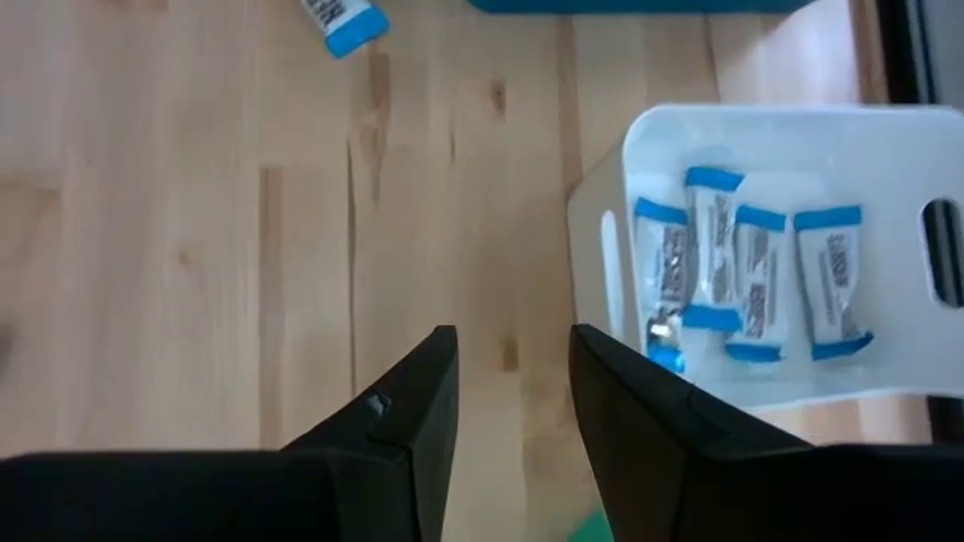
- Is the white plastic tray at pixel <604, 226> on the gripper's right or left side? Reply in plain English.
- My answer: right.
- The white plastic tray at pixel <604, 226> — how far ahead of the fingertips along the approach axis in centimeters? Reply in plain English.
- Roughly 12.2 centimeters ahead of the tips.
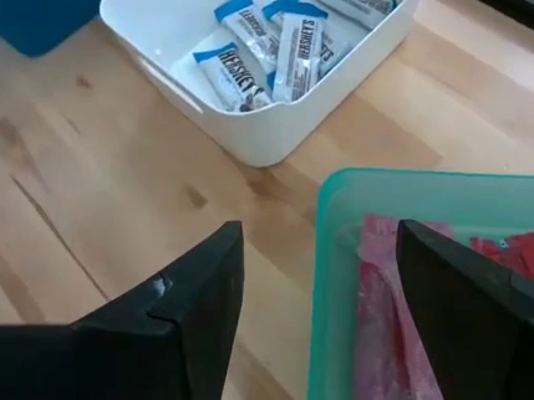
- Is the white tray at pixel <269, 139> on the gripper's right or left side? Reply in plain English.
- My answer: left.
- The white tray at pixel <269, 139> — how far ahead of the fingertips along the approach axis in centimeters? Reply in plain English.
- Roughly 14.2 centimeters ahead of the tips.
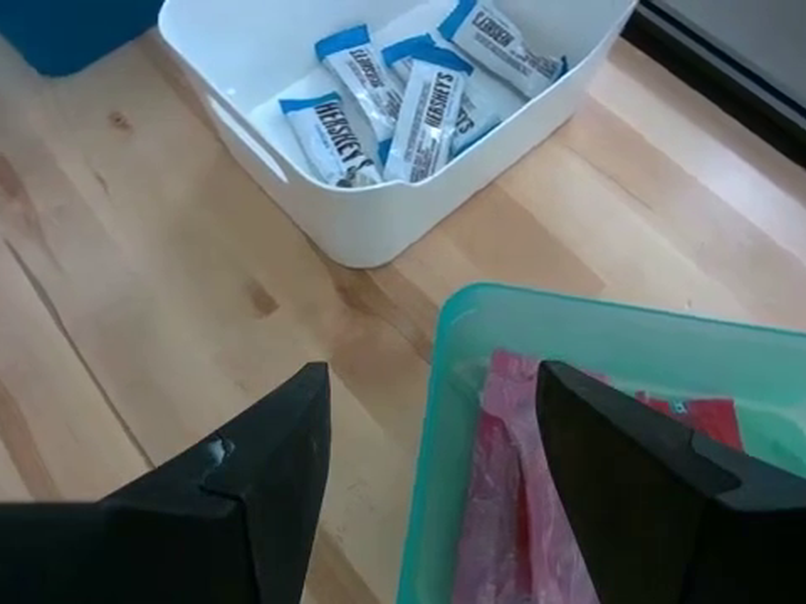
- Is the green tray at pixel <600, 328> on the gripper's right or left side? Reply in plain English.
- My answer: right.
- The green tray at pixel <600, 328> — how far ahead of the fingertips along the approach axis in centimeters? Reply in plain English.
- Roughly 9.5 centimeters ahead of the tips.
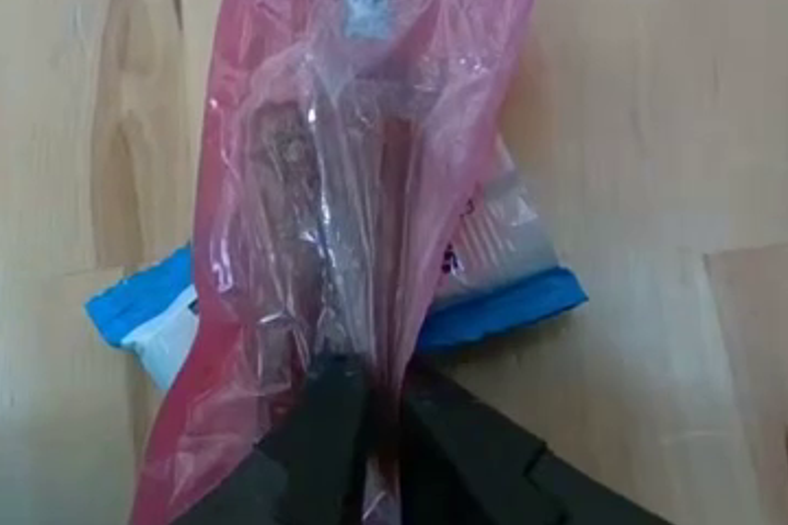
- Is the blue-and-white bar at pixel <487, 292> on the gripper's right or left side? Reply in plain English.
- My answer: right.
